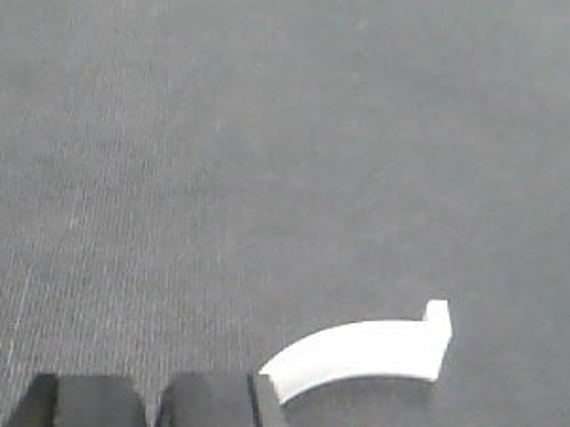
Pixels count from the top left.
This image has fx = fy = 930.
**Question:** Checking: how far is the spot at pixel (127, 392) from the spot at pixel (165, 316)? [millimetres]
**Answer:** about 319 mm

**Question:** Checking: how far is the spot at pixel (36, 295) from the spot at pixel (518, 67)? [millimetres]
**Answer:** about 397 mm

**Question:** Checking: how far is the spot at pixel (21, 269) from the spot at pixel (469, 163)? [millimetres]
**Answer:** about 272 mm

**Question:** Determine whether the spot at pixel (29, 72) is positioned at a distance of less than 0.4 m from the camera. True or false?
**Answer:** false

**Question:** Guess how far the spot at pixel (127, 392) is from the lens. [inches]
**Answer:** about 4.0 in

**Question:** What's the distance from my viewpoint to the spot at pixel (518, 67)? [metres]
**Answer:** about 0.671 m

